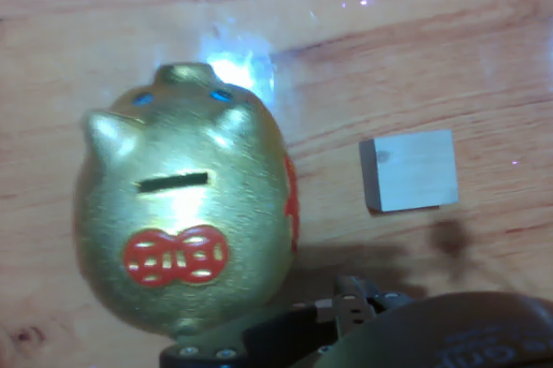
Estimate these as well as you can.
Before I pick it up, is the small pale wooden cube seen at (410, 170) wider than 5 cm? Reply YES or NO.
YES.
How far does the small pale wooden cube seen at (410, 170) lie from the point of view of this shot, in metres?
0.314 m.
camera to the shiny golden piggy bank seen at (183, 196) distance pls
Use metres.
0.238 m.
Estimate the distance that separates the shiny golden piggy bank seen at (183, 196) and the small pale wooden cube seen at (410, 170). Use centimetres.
15.4 cm.
